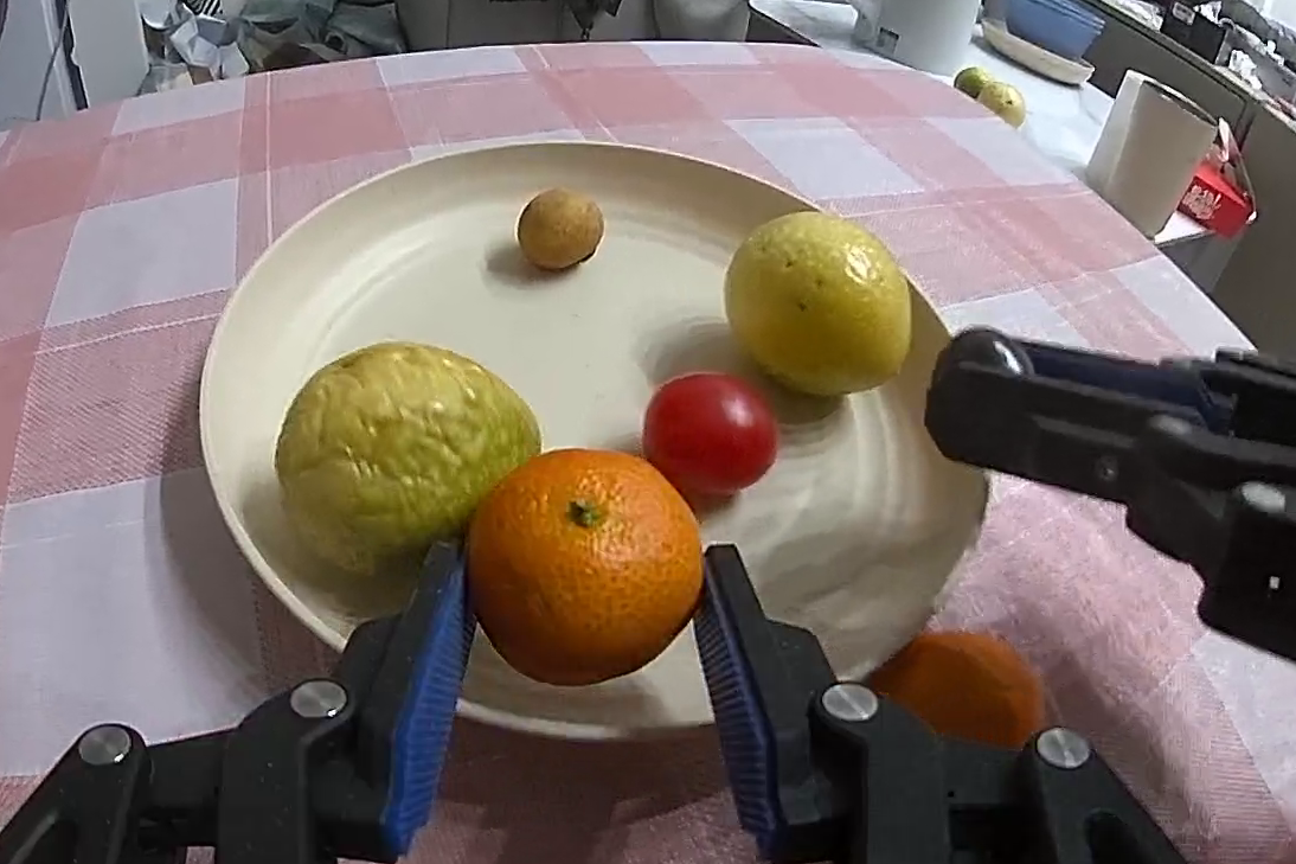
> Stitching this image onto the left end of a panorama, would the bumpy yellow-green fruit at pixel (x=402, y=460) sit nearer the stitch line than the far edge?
no
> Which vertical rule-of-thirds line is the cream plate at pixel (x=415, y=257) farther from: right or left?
right
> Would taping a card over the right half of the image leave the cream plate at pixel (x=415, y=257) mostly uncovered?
yes
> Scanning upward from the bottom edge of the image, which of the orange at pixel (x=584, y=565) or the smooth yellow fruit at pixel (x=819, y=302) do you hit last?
the smooth yellow fruit
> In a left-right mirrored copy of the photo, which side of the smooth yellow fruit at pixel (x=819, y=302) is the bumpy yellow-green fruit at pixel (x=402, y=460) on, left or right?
right
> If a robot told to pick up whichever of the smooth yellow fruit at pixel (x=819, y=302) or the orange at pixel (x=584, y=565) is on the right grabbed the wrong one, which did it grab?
the orange
